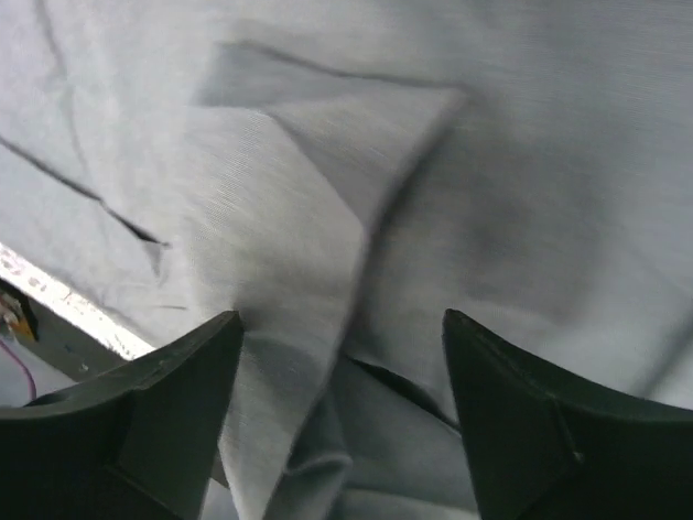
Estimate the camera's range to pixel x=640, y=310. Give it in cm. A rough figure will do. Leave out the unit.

15

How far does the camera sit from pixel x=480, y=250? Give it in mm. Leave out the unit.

167

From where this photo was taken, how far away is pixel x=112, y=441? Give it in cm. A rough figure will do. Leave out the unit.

7

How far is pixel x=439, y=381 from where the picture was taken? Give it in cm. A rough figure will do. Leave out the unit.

21

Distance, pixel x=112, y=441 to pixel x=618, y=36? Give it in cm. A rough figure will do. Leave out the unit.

15

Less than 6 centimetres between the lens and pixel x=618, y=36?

no

